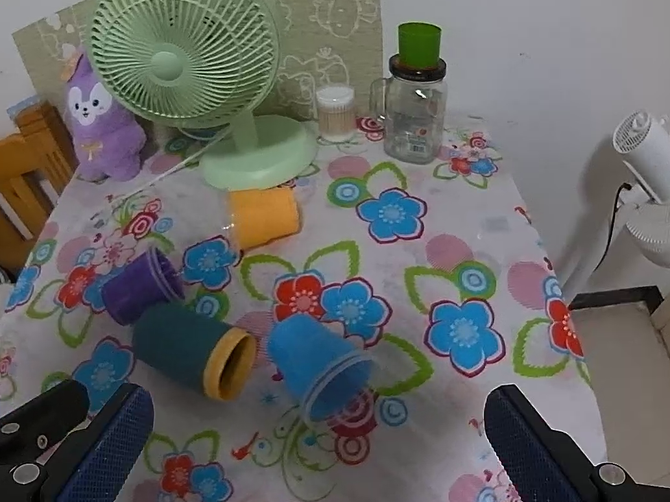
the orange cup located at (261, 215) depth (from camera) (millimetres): 423
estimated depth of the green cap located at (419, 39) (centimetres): 39.9
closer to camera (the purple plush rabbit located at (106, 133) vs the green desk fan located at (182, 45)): green desk fan
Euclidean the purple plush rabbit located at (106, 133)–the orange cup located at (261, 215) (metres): 0.318
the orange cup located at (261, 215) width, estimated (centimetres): 7.4
